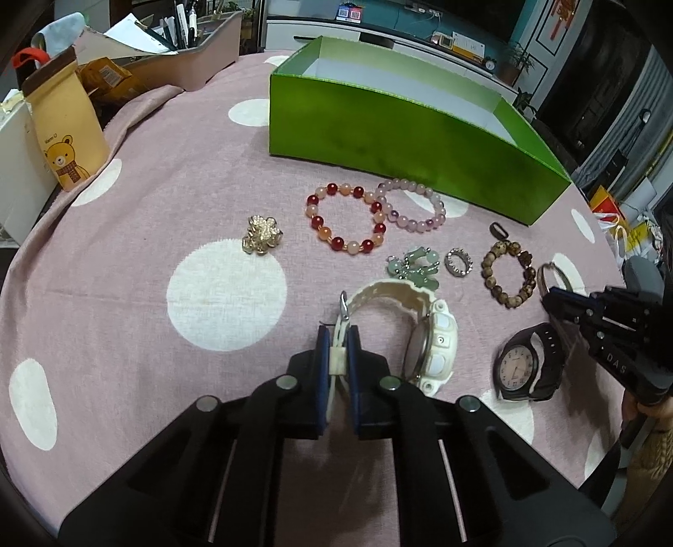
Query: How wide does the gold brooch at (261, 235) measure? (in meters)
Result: I'd say 0.022 m.
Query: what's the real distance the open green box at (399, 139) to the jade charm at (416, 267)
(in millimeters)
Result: I'd say 97 mm.
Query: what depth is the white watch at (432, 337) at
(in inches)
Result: 3.9 in.
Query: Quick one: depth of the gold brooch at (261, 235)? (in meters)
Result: The camera is 0.146 m from the gold brooch at (261, 235).
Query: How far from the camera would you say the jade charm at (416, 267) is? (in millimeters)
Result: I'd estimate 159 mm.
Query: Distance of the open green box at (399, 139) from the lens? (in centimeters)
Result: 17.2 cm or so.
